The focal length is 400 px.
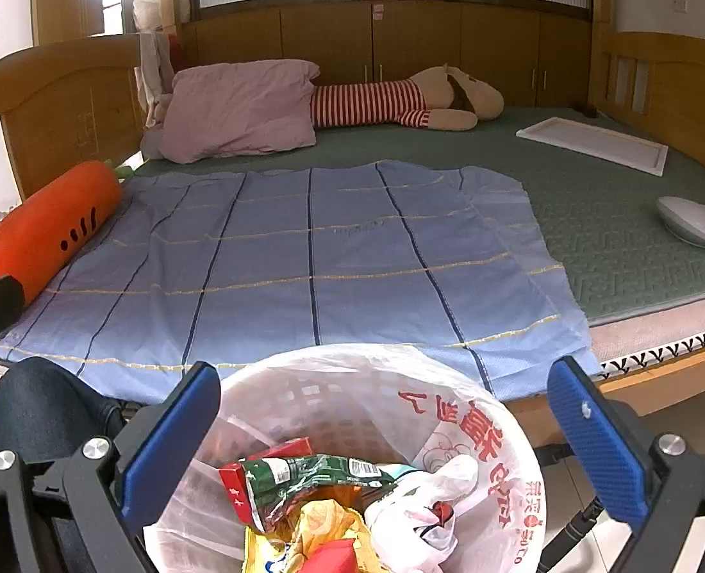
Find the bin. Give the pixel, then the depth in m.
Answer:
(511,482), 0.239 m

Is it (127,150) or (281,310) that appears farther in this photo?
(127,150)

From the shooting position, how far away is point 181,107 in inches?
42.06

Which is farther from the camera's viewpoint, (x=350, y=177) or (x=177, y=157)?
(x=177, y=157)

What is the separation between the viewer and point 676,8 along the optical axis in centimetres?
80.9

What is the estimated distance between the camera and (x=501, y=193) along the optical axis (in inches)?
28.68

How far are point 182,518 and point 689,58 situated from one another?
1.688 m

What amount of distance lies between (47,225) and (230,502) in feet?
1.916

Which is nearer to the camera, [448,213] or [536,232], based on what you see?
[536,232]

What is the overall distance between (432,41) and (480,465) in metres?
1.631

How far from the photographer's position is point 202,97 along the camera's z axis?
1.089 metres

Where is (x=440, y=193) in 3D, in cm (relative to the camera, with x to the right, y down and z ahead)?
(17.4, -18.3, 75.3)

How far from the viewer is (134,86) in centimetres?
109.1

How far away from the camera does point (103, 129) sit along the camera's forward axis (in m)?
0.955

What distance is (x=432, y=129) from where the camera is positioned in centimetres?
119.6

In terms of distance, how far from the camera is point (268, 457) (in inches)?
12.81

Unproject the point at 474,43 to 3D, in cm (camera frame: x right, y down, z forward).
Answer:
(50.9, -103.4, 139.6)

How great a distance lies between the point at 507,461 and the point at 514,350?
0.189m
